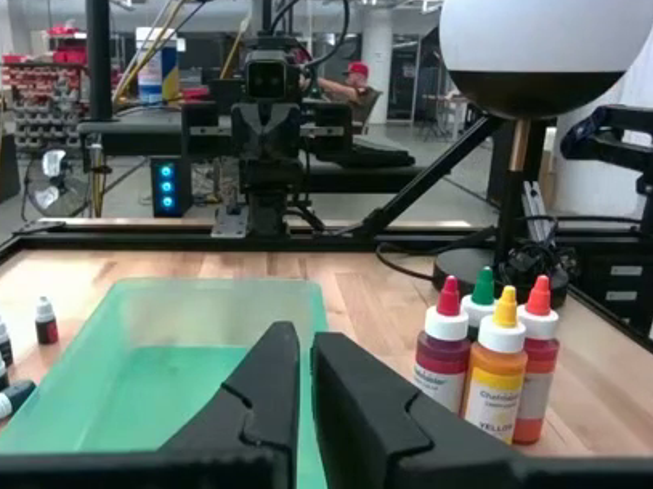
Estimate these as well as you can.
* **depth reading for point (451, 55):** 58 centimeters
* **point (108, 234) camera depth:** 75 centimeters
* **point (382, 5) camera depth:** 395 centimeters
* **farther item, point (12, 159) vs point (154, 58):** Point (12, 159)
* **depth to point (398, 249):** 80 centimeters
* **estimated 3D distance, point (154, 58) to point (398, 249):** 99 centimeters
